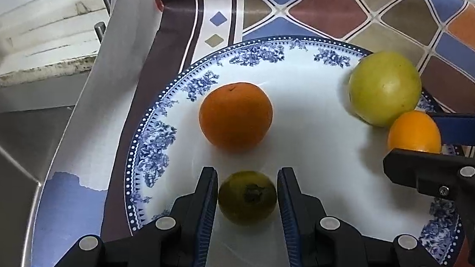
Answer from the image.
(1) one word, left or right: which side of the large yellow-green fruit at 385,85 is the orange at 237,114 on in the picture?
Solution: left
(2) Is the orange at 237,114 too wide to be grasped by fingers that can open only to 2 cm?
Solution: yes
